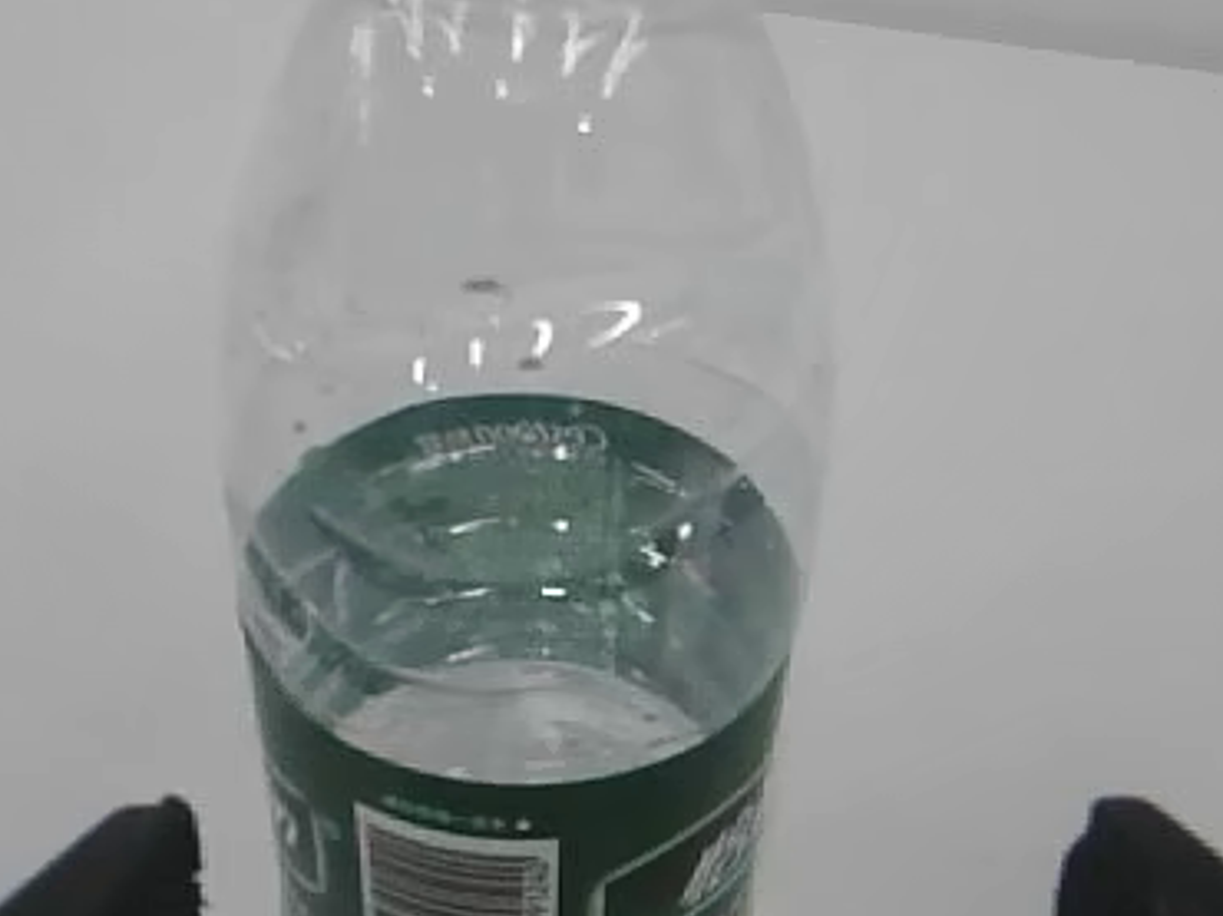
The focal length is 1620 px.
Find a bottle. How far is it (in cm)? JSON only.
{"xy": [533, 319], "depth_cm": 33.8}
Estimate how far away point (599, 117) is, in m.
0.406
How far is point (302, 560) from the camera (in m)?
0.150
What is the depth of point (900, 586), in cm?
28.3
